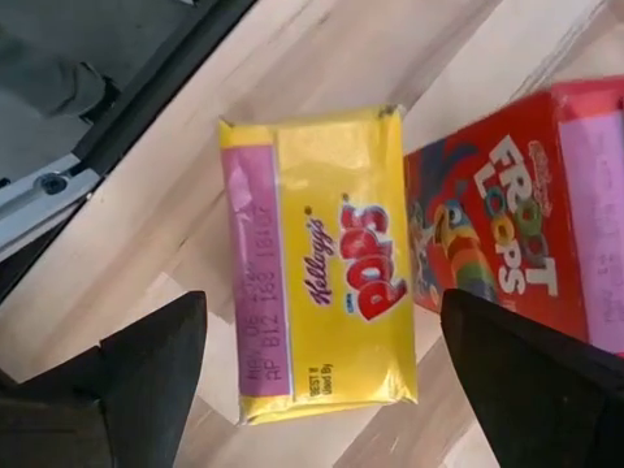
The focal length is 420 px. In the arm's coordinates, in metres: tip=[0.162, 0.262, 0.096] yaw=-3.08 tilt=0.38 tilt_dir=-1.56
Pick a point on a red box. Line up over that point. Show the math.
Red box: pixel (541, 221)
Spot straight below the gripper: (331, 306)
Gap right in the picture ≈ 0.054 m
Gap up in the picture ≈ 0.023 m
Picture right, in the arm's axes = (cos(yaw), sin(yaw)) = (cos(-3.08), sin(-3.08)) = (-0.998, -0.062)
Picture up, in the arm's axes = (-sin(yaw), cos(yaw)) = (0.062, -0.998)
Move = gap right · picture right + gap up · picture up = 0.054 · (-0.998, -0.062) + 0.023 · (0.062, -0.998) = (-0.052, -0.026) m
New position = tip + move = (0.162, 0.262) + (-0.052, -0.026) = (0.110, 0.236) m
Distance to move = √((-0.052)² + (-0.026)²) = 0.058 m
Already lined up (within 0.02 m)? 0.058 ≥ 0.02, so no
